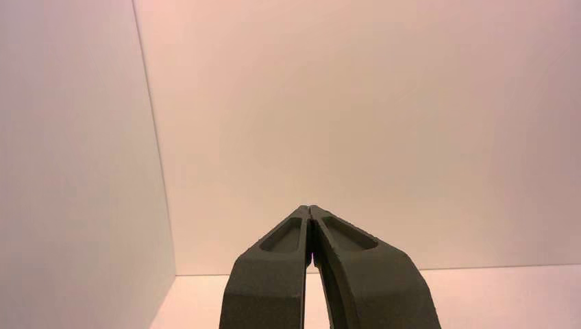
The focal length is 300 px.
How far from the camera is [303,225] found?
0.112 m

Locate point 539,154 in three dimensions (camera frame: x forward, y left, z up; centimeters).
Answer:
(57.1, -48.6, 2.2)

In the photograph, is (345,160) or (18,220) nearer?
(18,220)

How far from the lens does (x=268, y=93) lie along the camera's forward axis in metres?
0.518

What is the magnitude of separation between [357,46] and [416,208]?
0.339 m

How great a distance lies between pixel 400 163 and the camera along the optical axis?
57.1 centimetres

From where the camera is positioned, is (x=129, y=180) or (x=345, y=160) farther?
(x=345, y=160)

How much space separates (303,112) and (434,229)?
0.371m

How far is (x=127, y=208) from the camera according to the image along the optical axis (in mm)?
448

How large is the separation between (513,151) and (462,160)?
9.9cm

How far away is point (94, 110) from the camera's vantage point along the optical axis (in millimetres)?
383

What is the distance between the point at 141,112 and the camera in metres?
0.491

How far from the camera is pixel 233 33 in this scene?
1.591ft

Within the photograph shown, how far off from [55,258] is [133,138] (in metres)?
0.206

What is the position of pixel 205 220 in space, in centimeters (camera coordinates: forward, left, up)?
(59.2, 16.8, -10.9)

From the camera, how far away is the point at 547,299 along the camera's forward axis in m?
0.542

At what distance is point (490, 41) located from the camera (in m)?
0.501

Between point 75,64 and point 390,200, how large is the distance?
0.554 m

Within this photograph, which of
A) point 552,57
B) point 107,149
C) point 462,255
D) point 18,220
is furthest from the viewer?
point 462,255

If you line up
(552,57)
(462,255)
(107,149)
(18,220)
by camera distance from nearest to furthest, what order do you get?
(18,220), (107,149), (552,57), (462,255)

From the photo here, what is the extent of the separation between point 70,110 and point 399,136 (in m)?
0.507

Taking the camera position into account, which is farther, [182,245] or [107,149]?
[182,245]

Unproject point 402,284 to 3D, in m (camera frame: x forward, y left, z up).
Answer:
(0.072, -0.027, -0.029)
